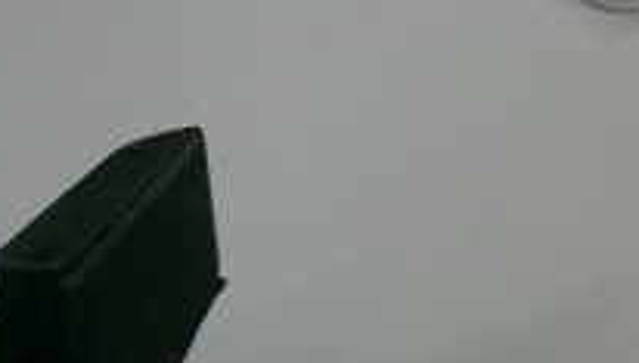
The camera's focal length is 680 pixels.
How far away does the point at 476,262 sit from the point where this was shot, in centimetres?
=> About 19.9 centimetres.
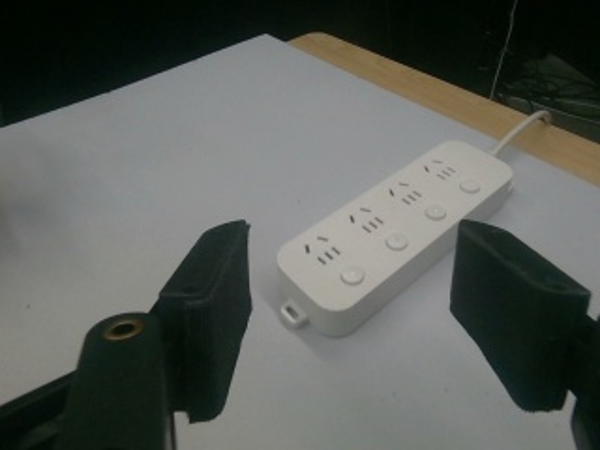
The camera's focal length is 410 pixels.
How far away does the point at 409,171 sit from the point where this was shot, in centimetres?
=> About 32.7 centimetres.
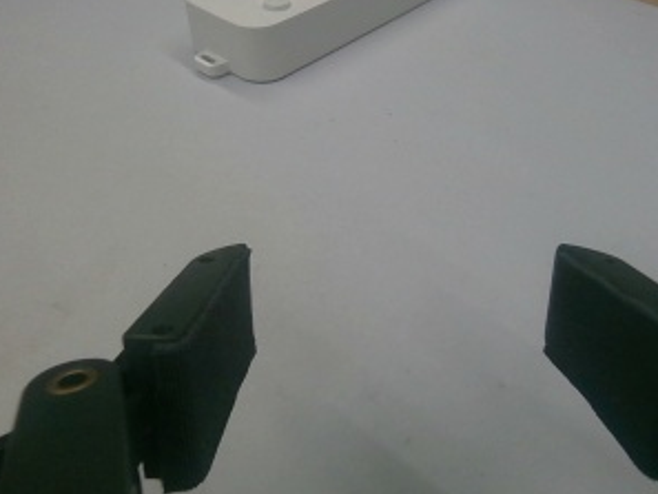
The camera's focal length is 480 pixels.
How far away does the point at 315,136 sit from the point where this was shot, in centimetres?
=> About 23.5 centimetres.
